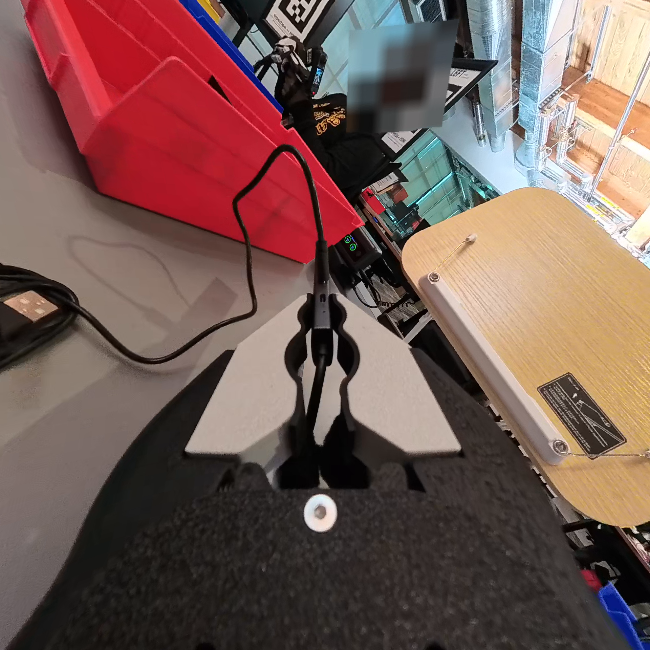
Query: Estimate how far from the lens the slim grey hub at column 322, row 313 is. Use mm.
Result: It's roughly 122 mm from the lens.
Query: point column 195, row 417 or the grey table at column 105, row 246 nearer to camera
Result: Point column 195, row 417 is closer to the camera.
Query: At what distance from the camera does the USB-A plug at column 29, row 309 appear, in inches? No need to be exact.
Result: I'd say 5 in.
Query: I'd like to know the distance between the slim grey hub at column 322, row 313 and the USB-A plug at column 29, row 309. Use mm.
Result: Roughly 123 mm.
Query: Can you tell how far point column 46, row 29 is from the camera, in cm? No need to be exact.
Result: 18 cm, roughly.
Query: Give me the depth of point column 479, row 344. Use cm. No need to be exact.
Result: It's roughly 27 cm from the lens.
